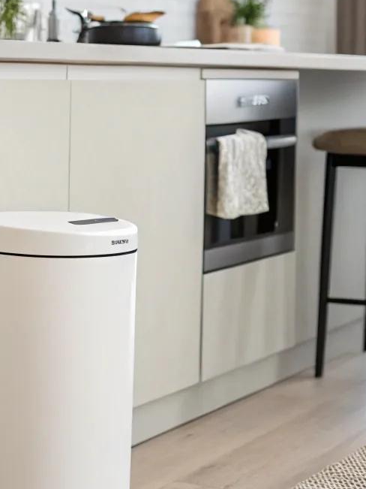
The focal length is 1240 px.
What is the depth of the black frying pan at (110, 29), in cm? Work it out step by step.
Edge pixels: (67, 11), (164, 12)
True size: about 23.4 cm
Size in the image = sqrt((164 - 67)^2 + (12 - 11)^2) = 97 px
Distance from the camera = focal length * true size / size in the image = 1240 * 23.4 / 97 = 299.1 cm
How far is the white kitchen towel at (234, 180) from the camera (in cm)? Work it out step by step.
Edge pixels: (237, 130), (237, 218)
True size: about 23.2 cm
Size in the image = 218 - 130 = 88 px
Distance from the camera = focal length * true size / size in the image = 1240 * 23.2 / 88 = 326.9 cm
